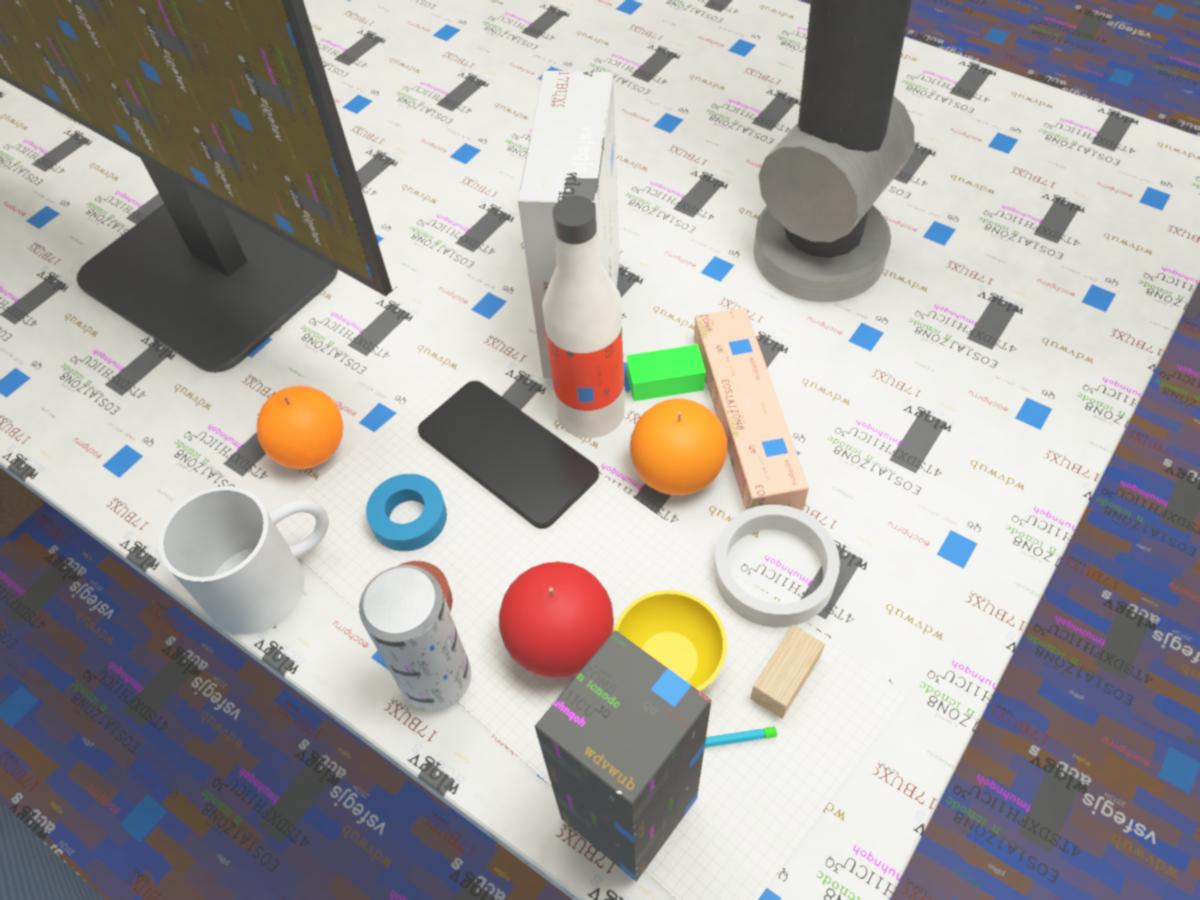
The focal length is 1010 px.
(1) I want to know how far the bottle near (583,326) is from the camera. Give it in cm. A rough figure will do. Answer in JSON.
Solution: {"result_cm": 74}
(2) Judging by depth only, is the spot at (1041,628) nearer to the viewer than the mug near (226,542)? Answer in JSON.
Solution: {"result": false}
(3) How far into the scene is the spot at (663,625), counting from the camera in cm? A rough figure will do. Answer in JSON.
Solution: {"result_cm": 75}
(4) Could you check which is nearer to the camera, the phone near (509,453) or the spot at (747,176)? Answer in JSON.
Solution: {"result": "phone near (509,453)"}
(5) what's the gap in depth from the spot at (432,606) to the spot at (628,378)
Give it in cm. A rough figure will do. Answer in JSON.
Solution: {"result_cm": 26}
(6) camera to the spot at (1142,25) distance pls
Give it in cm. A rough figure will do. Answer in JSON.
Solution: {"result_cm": 250}
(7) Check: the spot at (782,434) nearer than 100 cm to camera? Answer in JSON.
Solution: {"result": true}
